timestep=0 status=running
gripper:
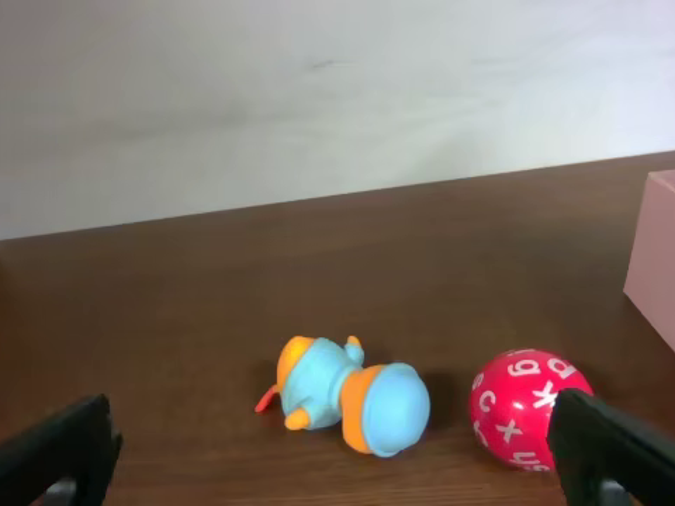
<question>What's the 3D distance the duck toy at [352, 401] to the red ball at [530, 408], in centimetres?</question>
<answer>9.7 cm.</answer>
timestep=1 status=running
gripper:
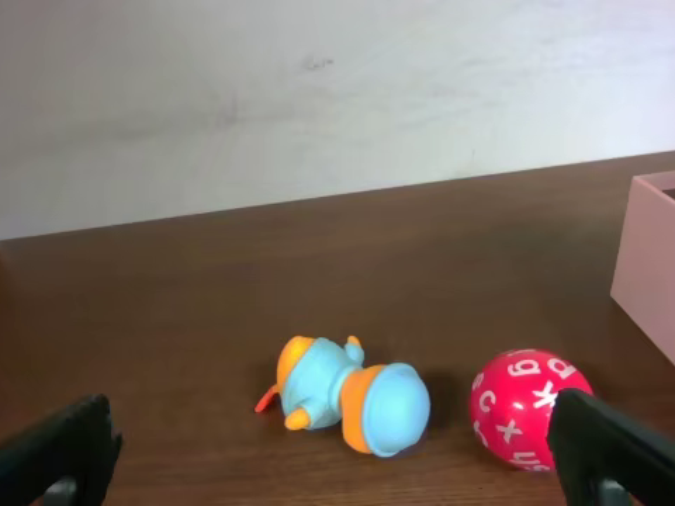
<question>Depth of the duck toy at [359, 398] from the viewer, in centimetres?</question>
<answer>26.1 cm.</answer>
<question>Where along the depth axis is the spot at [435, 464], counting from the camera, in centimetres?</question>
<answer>26.5 cm.</answer>
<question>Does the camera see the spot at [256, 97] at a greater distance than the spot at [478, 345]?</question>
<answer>Yes.</answer>
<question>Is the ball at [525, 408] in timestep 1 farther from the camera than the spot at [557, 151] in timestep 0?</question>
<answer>No.</answer>
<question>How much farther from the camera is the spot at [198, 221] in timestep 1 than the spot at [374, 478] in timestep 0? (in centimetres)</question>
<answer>35.7 cm.</answer>
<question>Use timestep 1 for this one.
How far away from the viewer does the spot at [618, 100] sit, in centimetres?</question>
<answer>55.8 cm.</answer>
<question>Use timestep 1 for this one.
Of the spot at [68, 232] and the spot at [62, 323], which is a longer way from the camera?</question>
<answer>The spot at [68, 232].</answer>
